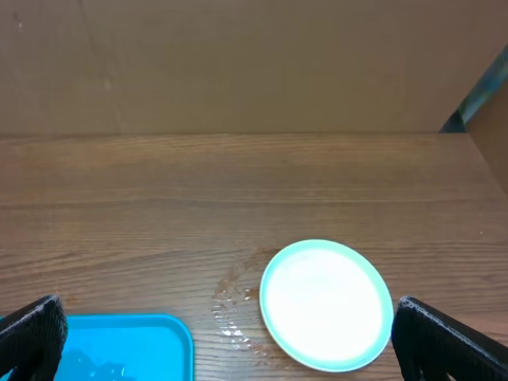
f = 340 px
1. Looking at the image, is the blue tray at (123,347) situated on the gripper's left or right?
From what I can see, left.
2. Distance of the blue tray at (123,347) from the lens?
I'd estimate 464 millimeters.
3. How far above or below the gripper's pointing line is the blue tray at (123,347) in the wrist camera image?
You need 317 millimeters down.
